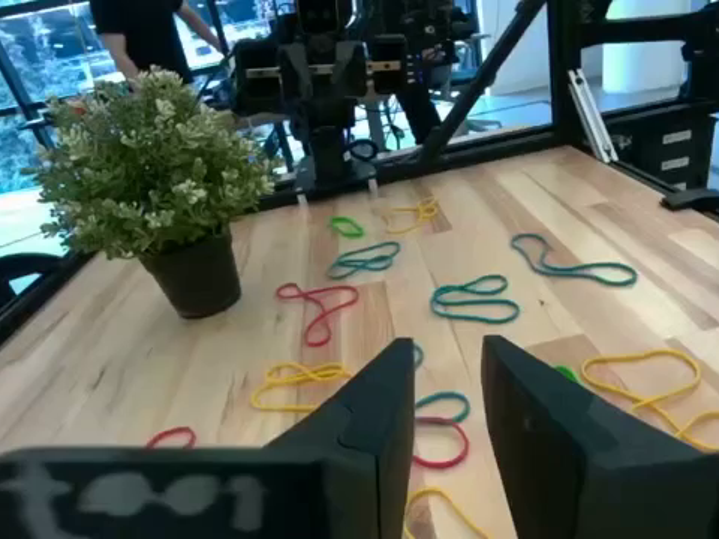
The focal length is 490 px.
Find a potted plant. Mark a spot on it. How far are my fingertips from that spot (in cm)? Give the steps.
Where the fingertips would meet: at (452, 359), depth ≈ 11.0 cm
Potted plant: at (150, 177), depth ≈ 38.0 cm
Forward = object depth - fingertip depth = 38.0 - 11.0 = 27.0 cm
Right of the fingertips ≈ -21.3 cm
Down from the fingertips ≈ -9.6 cm
Distance = √(forward² + right² + down²) = √(27.0² + (-21.3)² + (-9.6)²) = 35.7 cm
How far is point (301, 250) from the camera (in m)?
0.57
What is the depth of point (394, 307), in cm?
42.6
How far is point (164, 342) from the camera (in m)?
0.44
